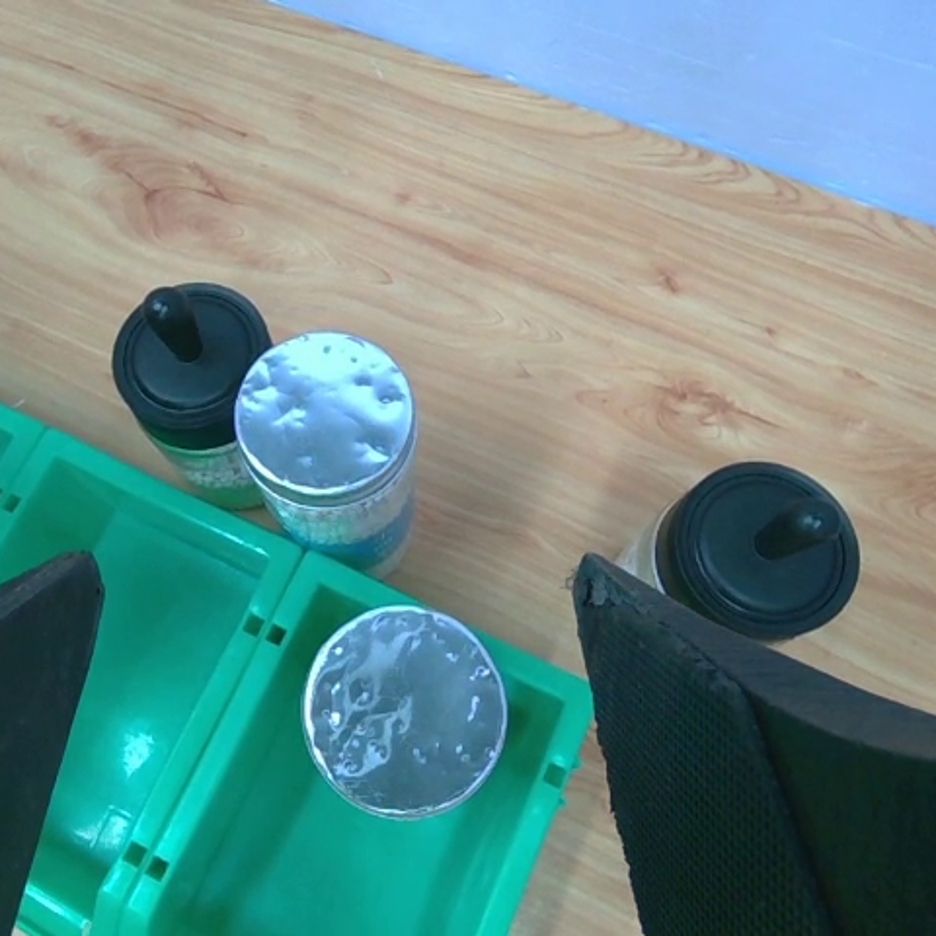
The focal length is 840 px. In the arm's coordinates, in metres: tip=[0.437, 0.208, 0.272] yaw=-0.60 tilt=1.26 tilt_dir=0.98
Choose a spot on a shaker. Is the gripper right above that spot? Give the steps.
Shaker: pixel (194, 336)
Spot straight below the gripper: (355, 660)
Error right in the image ≈ -0.060 m
Error up in the image ≈ 0.119 m
Image right, in the arm's axes = (cos(yaw), sin(yaw)) = (cos(-0.60), sin(-0.60)) = (0.825, -0.565)
Image up, in the arm's axes = (-sin(yaw), cos(yaw)) = (0.565, 0.825)
Move = error right × image right + error up × image up = -0.060 × (0.825, -0.565) + 0.119 × (0.565, 0.825) = (0.018, 0.132) m
Goal = tip + move = (0.437, 0.208) + (0.018, 0.132) = (0.455, 0.340) m
Distance to move = √(0.018² + 0.132²) = 0.133 m
Lined up (within 0.02 m)? 0.133 ≥ 0.02, so no
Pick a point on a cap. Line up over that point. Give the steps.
Cap: pixel (755, 541)
Spot straight below the gripper: (355, 660)
Error right in the image ≈ 0.133 m
Error up in the image ≈ 0.044 m
Image right, in the arm's axes = (cos(yaw), sin(yaw)) = (cos(-0.60), sin(-0.60)) = (0.825, -0.565)
Image up, in the arm's axes = (-sin(yaw), cos(yaw)) = (0.565, 0.825)
Move = error right × image right + error up × image up = 0.133 × (0.825, -0.565) + 0.044 × (0.565, 0.825) = (0.135, -0.039) m
Goal = tip + move = (0.437, 0.208) + (0.135, -0.039) = (0.572, 0.169) m
Distance to move = √(0.135² + (-0.039)²) = 0.141 m
Lined up before the move (within 0.02 m)? 0.141 ≥ 0.02, so no
